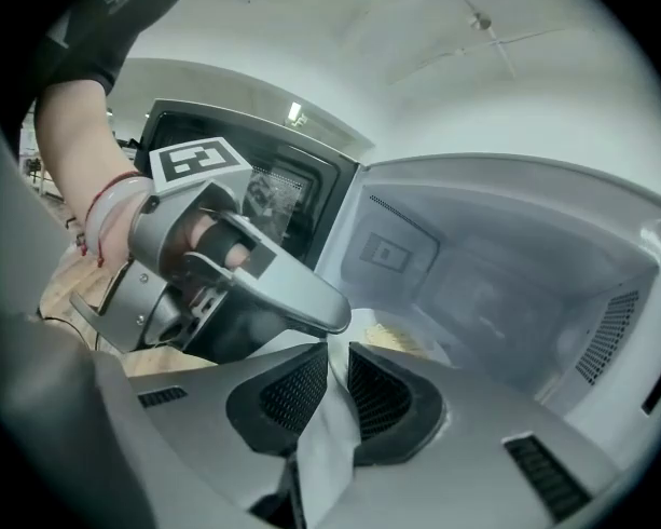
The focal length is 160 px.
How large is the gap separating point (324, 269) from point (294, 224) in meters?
0.084

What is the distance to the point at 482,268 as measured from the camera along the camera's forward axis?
24.7cm

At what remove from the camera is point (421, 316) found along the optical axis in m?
0.326

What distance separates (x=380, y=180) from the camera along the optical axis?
18.4 centimetres

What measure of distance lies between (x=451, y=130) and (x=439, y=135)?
0.474 ft

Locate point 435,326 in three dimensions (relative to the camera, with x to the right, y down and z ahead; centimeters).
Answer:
(21.8, 13.1, 29.3)

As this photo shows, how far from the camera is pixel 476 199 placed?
0.299 ft

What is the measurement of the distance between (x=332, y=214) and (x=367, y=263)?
0.123 metres

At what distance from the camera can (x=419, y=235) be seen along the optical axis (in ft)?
1.005

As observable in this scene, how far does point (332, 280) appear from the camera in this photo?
0.876 feet

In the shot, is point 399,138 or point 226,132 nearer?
point 226,132

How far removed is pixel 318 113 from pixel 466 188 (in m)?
2.701

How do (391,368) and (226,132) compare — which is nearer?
(391,368)

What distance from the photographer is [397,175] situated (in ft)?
0.519

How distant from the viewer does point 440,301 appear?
0.318 meters

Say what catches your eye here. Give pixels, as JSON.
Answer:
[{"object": "food", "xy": [396, 336]}]

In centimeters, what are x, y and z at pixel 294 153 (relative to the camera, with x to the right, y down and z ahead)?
(-4.9, -14.9, 19.5)

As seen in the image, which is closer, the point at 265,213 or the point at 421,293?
the point at 265,213
